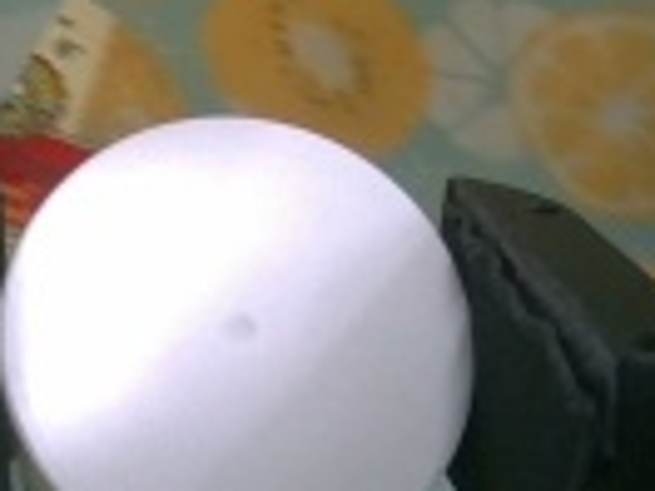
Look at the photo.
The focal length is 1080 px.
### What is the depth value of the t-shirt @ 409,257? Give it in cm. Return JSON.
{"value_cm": null}

